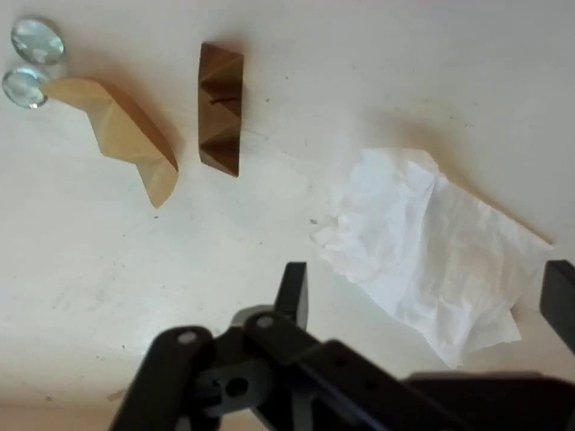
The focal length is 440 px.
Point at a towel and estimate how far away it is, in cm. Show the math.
Location: (431, 252)
Edges: (389, 314), (476, 197)
Size in the image = √((476 - 389)² + (314 - 197)²) = 146 px
Actual size ≈ 10.0 cm
Depth = focal length × actual size / size in the image = 440 × 10.0 / 146 = 30.1 cm
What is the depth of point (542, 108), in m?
0.277
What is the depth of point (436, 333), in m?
0.323
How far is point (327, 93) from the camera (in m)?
0.244
